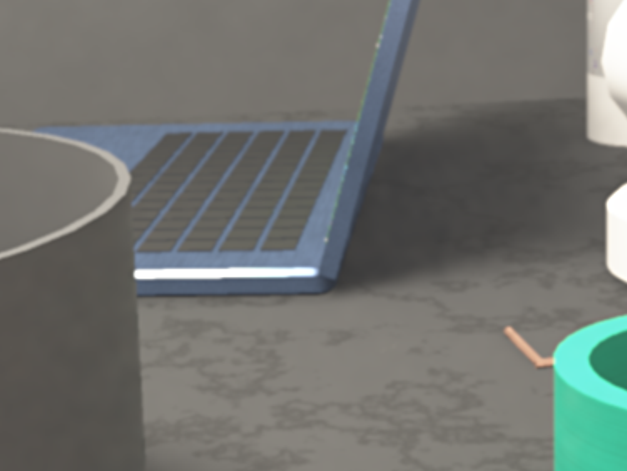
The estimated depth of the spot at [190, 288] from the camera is 71.1 centimetres.
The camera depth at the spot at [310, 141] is 96.1 centimetres.
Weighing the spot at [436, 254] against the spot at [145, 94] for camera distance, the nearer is the spot at [436, 254].
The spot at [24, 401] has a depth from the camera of 37.3 centimetres.
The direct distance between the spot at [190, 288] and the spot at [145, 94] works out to 59.0 centimetres.
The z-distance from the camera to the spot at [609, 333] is 49.9 centimetres.
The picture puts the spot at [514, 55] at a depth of 128.1 centimetres.
